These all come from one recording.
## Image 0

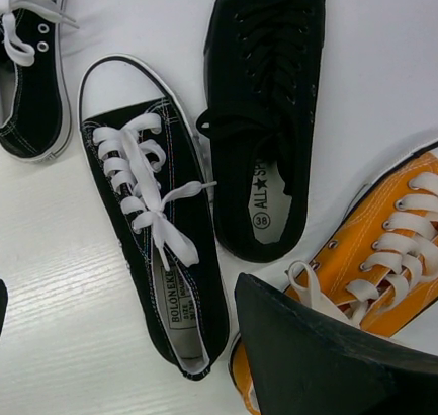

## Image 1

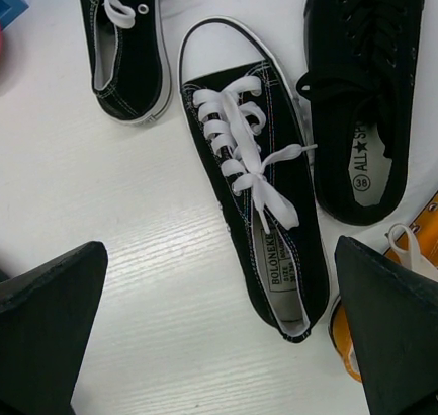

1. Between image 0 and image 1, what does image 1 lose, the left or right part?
Right.
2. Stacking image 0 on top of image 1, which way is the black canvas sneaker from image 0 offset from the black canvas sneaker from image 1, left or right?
Left.
